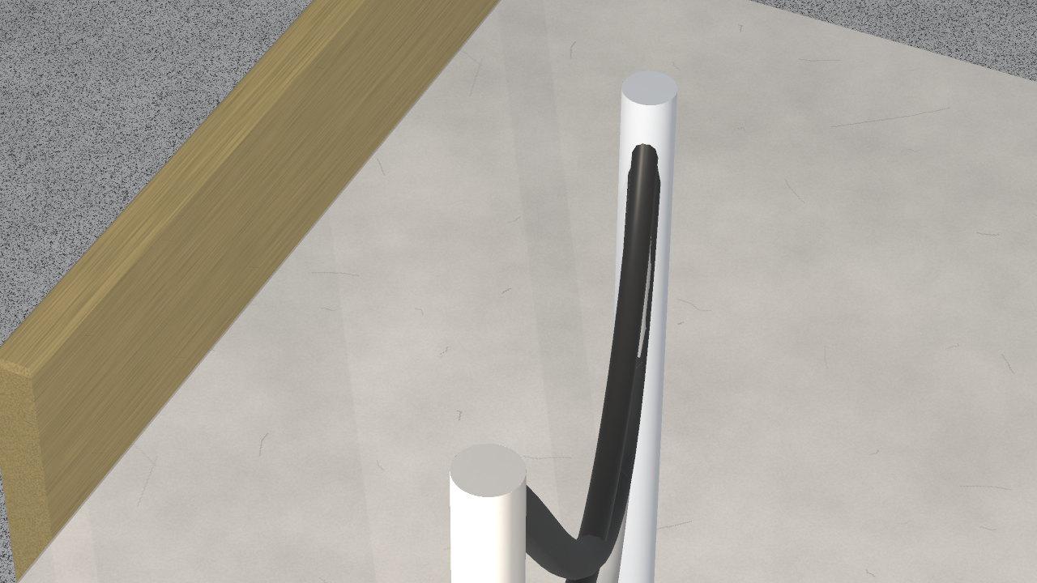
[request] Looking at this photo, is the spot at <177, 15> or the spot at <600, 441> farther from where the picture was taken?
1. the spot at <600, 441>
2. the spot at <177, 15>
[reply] 2.
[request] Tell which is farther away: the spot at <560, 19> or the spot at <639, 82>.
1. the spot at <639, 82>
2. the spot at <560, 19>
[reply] 2.
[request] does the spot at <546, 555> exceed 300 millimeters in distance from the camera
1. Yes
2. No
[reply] 1.
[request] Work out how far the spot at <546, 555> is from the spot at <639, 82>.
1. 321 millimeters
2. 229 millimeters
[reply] 2.
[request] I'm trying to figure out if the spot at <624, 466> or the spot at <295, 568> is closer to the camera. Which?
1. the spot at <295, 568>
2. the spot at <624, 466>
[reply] 2.
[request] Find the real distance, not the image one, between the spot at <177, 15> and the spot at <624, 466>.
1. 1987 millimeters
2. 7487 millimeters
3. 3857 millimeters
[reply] 1.
